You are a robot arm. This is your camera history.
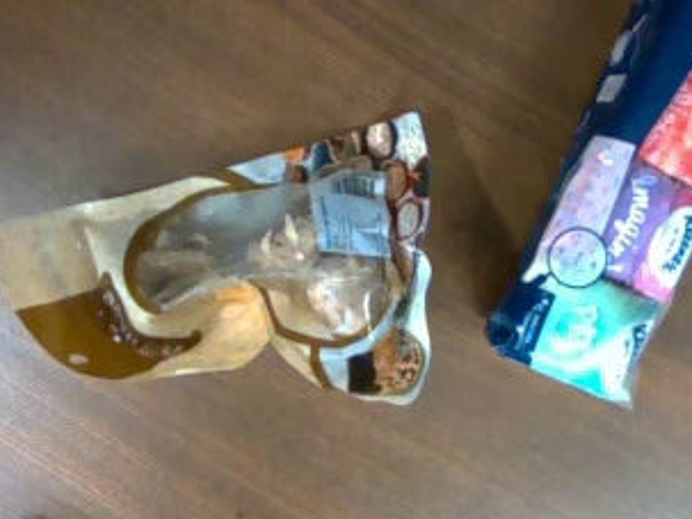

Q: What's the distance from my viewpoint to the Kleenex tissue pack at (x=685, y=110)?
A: Approximately 310 millimetres.
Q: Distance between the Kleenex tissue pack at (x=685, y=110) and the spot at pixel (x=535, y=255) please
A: 90 millimetres or so.
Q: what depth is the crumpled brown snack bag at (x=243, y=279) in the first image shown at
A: 354 millimetres, roughly.
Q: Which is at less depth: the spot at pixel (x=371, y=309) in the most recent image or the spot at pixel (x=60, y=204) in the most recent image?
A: The closer one is the spot at pixel (x=371, y=309) in the most recent image.
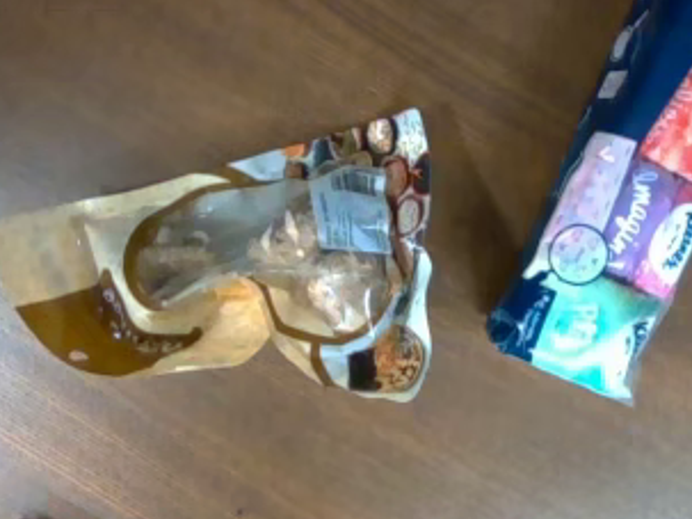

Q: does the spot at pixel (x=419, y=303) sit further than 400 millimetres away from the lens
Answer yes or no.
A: no
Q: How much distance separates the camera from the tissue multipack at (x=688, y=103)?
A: Approximately 309 millimetres.
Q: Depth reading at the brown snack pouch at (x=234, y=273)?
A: 358 millimetres or so.
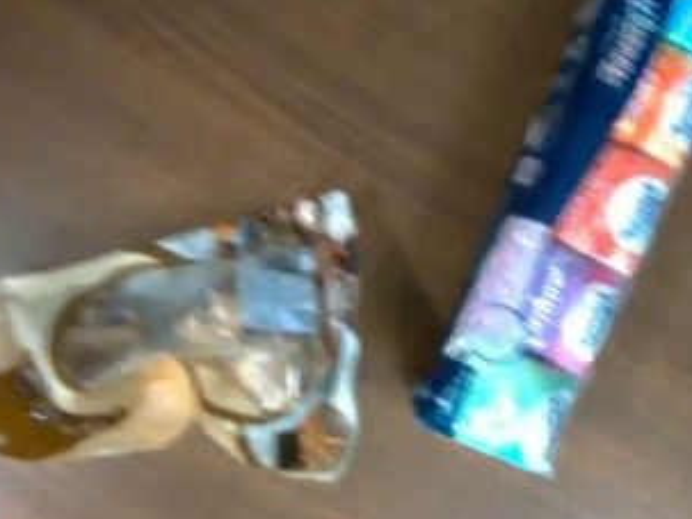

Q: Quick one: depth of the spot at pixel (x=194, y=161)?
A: Looks like 402 millimetres.
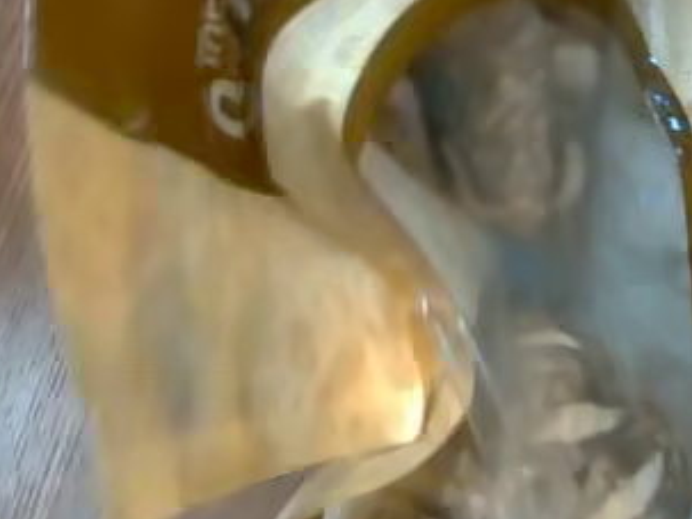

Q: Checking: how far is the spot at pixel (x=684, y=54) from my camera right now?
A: Roughly 124 millimetres.
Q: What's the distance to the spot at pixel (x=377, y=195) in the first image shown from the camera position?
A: That's 370 millimetres.
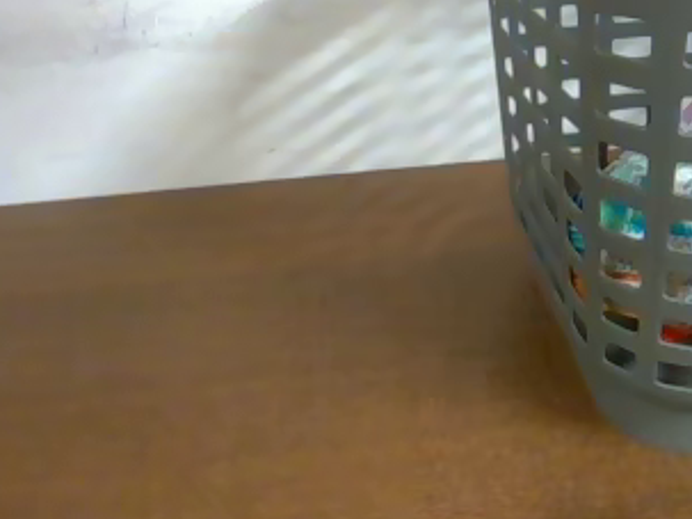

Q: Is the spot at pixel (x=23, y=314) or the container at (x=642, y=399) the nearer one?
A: It looks like the container at (x=642, y=399) is nearer.
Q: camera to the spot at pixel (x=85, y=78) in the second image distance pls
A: Roughly 396 millimetres from the viewpoint.
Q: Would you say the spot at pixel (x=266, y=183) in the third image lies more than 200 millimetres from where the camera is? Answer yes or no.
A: yes
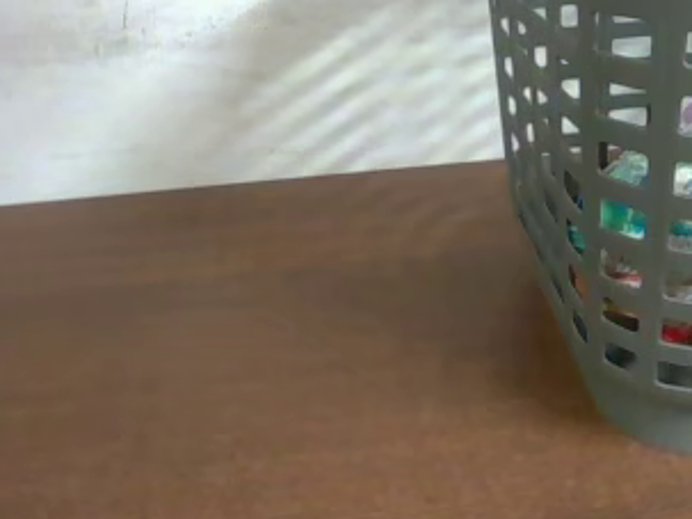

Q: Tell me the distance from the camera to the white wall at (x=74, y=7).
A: The depth is 553 millimetres.
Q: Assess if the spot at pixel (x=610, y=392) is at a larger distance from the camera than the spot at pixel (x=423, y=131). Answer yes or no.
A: no
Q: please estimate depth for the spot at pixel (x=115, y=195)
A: Depth: 623 millimetres.
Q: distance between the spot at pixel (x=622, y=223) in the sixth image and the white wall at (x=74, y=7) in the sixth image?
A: I get 443 millimetres.
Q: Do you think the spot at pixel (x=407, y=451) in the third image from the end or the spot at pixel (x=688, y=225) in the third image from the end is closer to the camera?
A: The spot at pixel (x=407, y=451) in the third image from the end is closest.
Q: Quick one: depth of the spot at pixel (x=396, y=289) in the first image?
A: I'd say 349 millimetres.
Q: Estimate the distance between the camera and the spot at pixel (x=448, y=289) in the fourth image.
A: Its depth is about 111 millimetres.
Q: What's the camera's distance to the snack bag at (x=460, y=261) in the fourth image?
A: It's about 112 millimetres away.
